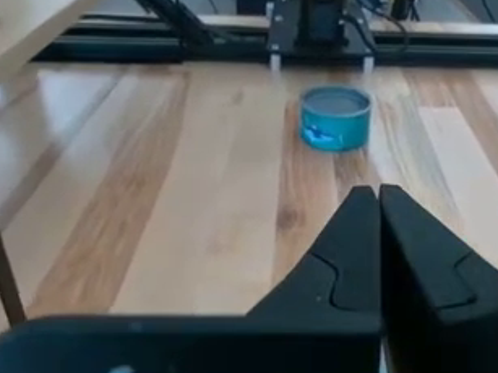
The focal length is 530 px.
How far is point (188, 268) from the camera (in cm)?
32.6
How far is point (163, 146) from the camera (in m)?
0.457
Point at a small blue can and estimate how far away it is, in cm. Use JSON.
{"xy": [334, 104], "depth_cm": 47.0}
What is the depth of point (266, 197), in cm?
39.7
